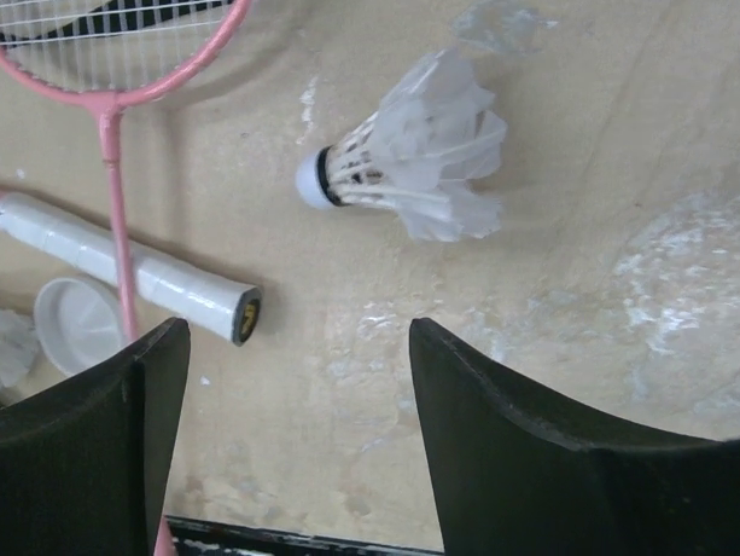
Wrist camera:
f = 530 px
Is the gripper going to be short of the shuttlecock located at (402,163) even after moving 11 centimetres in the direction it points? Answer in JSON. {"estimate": false}
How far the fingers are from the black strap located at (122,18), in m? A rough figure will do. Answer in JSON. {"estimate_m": 0.19}
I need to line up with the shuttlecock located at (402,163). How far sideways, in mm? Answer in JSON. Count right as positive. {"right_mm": 38}
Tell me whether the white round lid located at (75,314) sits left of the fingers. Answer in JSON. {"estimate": true}
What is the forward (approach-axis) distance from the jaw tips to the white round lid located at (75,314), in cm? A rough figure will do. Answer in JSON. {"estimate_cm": 10}
